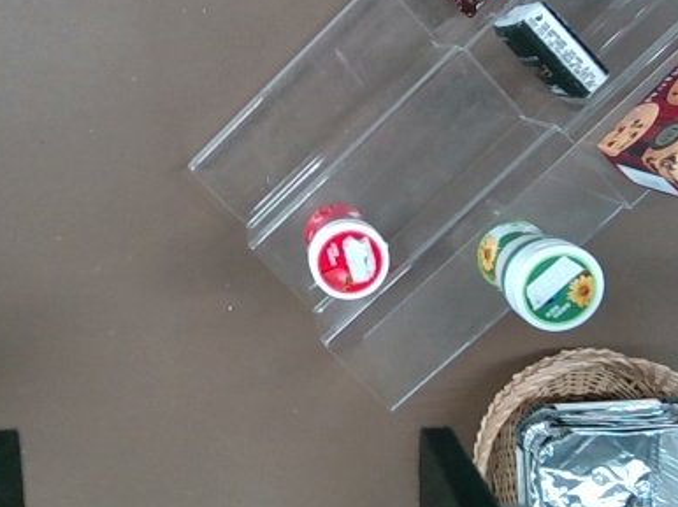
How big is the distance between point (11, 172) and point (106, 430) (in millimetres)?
253

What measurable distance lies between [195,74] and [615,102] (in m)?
0.337

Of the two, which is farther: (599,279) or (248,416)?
(248,416)

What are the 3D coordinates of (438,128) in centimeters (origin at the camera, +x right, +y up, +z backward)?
(8.5, 10.8, -60.4)

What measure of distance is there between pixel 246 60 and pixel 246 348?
25.6cm

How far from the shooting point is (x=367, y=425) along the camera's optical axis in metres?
0.664

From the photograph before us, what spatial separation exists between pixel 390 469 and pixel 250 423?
0.137 m

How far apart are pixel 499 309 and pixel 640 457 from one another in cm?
17.8

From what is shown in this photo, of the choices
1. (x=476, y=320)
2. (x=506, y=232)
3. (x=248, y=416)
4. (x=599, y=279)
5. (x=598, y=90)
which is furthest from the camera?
(x=248, y=416)

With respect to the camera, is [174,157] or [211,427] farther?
[211,427]

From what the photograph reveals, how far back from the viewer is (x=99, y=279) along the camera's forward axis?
0.611 metres

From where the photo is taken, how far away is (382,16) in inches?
22.49

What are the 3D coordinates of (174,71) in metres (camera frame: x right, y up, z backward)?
(-0.138, 0.154, -0.569)

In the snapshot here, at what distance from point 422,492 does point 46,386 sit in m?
0.568

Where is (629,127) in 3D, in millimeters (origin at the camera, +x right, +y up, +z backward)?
(200, 88, -501)

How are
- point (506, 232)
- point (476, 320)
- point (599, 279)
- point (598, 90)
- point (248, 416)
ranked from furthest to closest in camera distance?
point (248, 416) > point (476, 320) > point (598, 90) > point (506, 232) > point (599, 279)

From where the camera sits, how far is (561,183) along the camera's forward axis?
0.567 meters

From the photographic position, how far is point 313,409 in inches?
25.81

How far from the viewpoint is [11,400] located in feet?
2.081

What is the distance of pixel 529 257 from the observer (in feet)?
1.341

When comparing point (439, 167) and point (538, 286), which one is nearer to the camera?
point (538, 286)

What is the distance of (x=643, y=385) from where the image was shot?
641mm

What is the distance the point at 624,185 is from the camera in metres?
0.563
